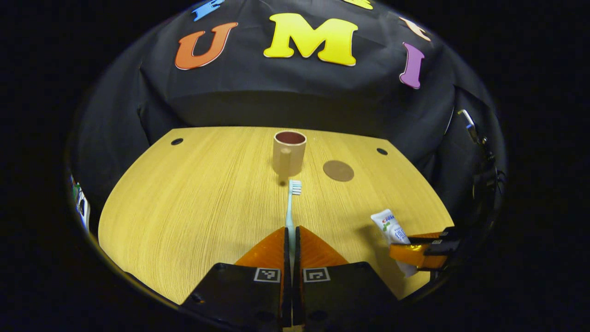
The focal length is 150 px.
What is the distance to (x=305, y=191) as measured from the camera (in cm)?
33.0

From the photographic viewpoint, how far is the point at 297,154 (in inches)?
12.61

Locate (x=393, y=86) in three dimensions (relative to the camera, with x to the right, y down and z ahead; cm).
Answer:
(41.8, -39.3, 41.1)

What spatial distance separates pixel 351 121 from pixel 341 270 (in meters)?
0.60

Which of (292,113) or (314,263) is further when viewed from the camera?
(292,113)

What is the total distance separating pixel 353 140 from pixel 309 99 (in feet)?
0.89

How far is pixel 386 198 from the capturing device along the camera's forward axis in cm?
32.7

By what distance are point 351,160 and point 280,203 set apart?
0.29 m

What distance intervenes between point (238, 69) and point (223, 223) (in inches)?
20.95

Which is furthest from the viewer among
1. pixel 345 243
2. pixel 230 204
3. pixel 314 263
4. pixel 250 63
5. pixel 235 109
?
pixel 235 109

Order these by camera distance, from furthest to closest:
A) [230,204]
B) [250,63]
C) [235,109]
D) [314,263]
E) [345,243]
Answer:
1. [235,109]
2. [250,63]
3. [230,204]
4. [345,243]
5. [314,263]

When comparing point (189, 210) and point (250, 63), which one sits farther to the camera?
point (250, 63)

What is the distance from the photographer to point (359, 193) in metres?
0.34

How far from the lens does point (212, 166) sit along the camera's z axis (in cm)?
36.6

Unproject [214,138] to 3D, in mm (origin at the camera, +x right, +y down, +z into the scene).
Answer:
(-301, -136, 493)

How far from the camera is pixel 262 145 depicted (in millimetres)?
479

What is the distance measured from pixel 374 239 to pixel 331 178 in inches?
8.10

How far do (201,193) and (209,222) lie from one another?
0.09 metres

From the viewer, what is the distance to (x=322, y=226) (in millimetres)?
260

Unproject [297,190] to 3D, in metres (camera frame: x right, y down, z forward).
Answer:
(0.005, 0.030, 0.188)

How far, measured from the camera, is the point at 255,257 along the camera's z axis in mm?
85

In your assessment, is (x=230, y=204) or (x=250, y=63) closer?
(x=230, y=204)

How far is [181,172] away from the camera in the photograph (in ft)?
1.08
